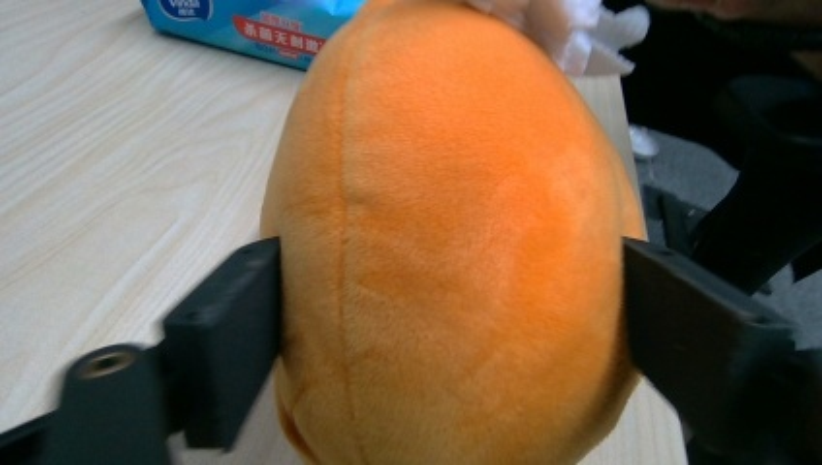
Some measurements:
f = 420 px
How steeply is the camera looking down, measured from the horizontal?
48 deg
